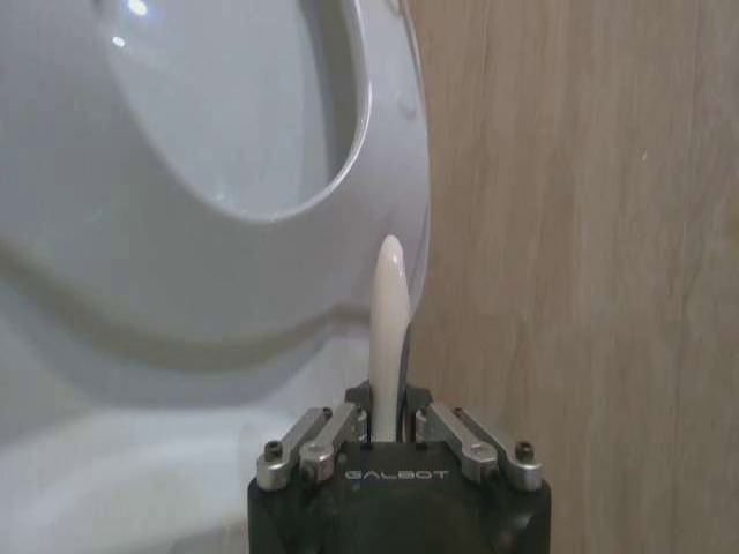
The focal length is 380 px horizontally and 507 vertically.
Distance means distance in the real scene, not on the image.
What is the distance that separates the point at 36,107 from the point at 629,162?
63.7 centimetres

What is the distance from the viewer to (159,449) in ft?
0.772

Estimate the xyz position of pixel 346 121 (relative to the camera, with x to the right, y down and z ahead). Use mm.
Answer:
(-26, -114, 360)

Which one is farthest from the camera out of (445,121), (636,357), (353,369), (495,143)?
(445,121)

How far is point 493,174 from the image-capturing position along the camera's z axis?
0.682 m

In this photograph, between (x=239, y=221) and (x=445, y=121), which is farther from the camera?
(x=445, y=121)

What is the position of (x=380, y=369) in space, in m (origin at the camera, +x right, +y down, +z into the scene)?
(0.003, 0.035, 0.196)

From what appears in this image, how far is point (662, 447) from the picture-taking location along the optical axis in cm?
47.6

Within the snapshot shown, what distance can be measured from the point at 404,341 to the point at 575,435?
1.541 feet

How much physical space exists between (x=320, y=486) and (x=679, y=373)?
1.765 feet

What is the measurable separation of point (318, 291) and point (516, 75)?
1.815 ft

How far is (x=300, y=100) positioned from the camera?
1.220 feet

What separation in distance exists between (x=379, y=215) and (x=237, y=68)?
16.2 centimetres

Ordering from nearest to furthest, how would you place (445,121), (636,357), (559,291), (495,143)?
(636,357), (559,291), (495,143), (445,121)

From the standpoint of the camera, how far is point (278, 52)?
0.365m

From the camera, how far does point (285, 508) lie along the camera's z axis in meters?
0.109

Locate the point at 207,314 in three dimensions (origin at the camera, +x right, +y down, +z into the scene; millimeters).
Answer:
(-110, 17, 248)

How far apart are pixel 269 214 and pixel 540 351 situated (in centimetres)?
48.6

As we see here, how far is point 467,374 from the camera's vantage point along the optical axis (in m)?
0.679

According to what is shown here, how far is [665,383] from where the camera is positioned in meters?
0.480

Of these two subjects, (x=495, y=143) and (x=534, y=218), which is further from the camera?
(x=495, y=143)

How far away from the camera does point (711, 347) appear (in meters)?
0.453

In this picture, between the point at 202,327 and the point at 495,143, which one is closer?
the point at 202,327
